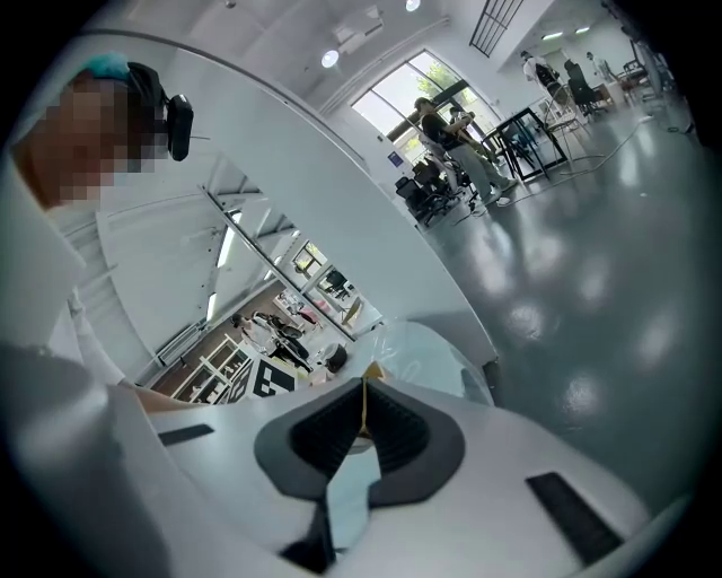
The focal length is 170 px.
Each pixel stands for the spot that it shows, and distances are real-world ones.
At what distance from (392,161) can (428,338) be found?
5433 mm

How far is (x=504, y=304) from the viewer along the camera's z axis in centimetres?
84.8

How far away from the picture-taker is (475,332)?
0.529 m

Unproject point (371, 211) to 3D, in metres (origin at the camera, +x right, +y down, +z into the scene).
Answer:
(0.022, -0.210, 0.420)

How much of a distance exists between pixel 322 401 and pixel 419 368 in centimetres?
31.2

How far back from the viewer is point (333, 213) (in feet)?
1.453

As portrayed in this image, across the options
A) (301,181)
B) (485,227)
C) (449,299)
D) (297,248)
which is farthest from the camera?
(297,248)

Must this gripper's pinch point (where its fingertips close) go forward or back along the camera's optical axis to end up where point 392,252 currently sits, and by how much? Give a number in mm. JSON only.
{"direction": "forward", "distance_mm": 355}

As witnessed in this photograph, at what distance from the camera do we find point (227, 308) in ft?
13.478

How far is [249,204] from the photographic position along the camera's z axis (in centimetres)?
234.7

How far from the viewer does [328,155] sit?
0.366m

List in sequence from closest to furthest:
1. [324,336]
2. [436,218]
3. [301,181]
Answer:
[301,181], [436,218], [324,336]

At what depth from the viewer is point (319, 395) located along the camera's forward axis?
8.1cm

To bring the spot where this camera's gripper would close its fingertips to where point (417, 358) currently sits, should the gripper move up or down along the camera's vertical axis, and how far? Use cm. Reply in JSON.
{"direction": "down", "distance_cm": 9.5}

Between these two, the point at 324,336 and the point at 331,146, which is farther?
the point at 324,336

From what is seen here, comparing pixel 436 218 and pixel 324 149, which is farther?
pixel 436 218

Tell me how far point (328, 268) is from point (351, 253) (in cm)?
41.2

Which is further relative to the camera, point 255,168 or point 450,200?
point 450,200

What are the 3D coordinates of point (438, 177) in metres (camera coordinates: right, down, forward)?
(1.777, -2.707, 3.406)

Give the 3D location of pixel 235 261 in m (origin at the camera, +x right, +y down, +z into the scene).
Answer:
(-2.866, -0.691, 3.274)

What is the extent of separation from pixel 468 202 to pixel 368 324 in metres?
3.056

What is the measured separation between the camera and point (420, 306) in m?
0.525

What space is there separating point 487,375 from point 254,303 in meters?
5.550

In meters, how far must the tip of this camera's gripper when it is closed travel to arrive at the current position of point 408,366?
0.298

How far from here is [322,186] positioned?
16.18 inches

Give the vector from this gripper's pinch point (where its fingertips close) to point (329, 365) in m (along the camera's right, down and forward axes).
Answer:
(-0.112, 0.210, 0.473)

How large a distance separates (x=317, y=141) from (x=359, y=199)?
0.195 m
